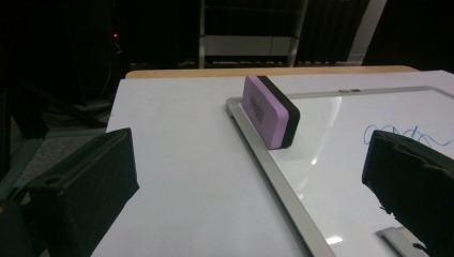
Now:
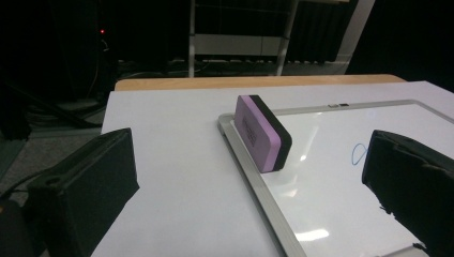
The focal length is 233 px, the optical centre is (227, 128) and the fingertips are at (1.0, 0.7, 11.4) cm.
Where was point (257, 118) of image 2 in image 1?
[264, 94]
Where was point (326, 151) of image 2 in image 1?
[336, 132]
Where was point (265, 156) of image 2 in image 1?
[272, 131]
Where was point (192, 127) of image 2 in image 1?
[200, 110]
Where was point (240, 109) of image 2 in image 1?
[247, 89]
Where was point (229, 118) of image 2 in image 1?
[237, 101]
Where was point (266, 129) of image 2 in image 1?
[273, 103]
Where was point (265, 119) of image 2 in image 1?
[272, 95]
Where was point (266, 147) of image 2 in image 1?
[273, 121]
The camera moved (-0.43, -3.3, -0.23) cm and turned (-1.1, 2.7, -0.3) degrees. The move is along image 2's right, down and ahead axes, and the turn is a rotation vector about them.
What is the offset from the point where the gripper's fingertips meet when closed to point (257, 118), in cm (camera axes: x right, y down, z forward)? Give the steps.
Same point in image 1: (264, 94)
Lens distortion: small
Without the rotation = (264, 94) rotated by (1.1, -2.7, 0.3) degrees = (253, 90)
Disparity in y = 90 - 118 = -28 px
Pixels from centre = 90 - 128 = -38 px
Depth = (focal length * move down - pixels from centre * move ahead) / disparity = (233 * (-3.3) - (-38) * (-0.23)) / (-28) = (-768.9 - 8.74) / (-28) = -777.64 / (-28) = 27.8 cm
Right of the camera = (x - centre x) * depth / focal length = (257 - 227) * 27.8 / 233 = 3.6 cm
Down from the camera = (y - centre y) * depth / focal length = (118 - 128) * 27.8 / 233 = -1.2 cm
Offset = (right, down, depth) - fingertips = (3.6, -1.2, 27.8) - (1.0, 0.7, 11.4) = (2.6, -1.9, 16.4) cm
Is that point where the fingertips would close? no
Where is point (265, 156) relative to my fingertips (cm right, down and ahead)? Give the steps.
Same point in image 1: (272, 131)
Lens distortion: small
Without the rotation = (272, 131) rotated by (1.1, -2.7, 0.3) degrees = (261, 127)
Disparity in y = 127 - 156 = -29 px
Pixels from centre = 127 - 128 = -1 px
Depth = (focal length * move down - pixels from centre * move ahead) / disparity = (233 * (-3.3) - (-1) * (-0.23)) / (-29) = (-768.9 - 0.23) / (-29) = -769.13 / (-29) = 26.5 cm
Right of the camera = (x - centre x) * depth / focal length = (265 - 227) * 26.5 / 233 = 4.3 cm
Down from the camera = (y - centre y) * depth / focal length = (156 - 128) * 26.5 / 233 = 3.2 cm
Offset = (right, down, depth) - fingertips = (4.3, 3.2, 26.5) - (1.0, 0.7, 11.4) = (3.3, 2.5, 15.1) cm
Is that point where the fingertips would close? no
